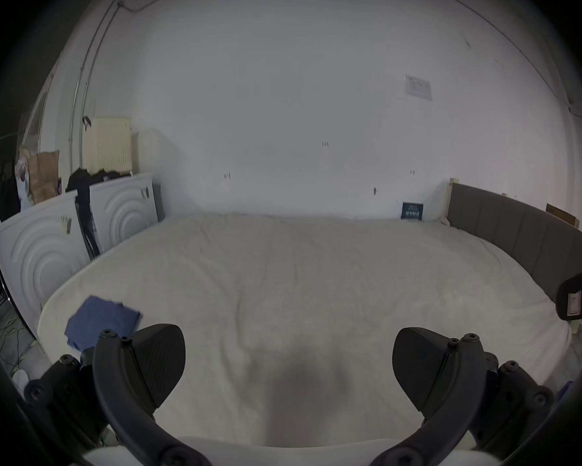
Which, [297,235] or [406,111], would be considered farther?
[406,111]

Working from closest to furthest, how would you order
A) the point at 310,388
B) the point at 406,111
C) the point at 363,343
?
1. the point at 310,388
2. the point at 363,343
3. the point at 406,111

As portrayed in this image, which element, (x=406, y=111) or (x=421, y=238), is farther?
(x=406, y=111)

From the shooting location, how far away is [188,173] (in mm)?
1186

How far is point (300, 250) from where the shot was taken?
0.679 metres

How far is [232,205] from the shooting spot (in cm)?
124.0

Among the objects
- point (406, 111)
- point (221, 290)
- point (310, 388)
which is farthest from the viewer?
point (406, 111)

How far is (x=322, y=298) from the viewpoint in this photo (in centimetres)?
43.7

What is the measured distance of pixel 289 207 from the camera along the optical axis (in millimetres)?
1210

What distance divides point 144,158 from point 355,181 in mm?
1653

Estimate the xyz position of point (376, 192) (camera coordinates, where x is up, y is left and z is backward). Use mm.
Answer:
(263, -556, -1122)

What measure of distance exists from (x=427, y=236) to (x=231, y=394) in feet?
3.335

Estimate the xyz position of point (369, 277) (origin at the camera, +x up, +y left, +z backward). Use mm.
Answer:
(-132, -232, -514)

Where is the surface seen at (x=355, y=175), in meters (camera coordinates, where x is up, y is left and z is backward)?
(0.362, -0.409, -1.100)

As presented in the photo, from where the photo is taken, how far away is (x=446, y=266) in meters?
0.520

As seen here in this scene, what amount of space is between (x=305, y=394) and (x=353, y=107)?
1.310 metres

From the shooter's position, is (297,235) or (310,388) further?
(297,235)

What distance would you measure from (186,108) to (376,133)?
1318 mm

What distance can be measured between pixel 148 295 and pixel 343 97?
1.347m

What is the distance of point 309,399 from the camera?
20.8 cm

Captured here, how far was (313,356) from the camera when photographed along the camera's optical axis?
0.285 metres

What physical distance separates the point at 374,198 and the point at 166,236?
1.235 m

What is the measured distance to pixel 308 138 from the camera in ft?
3.443
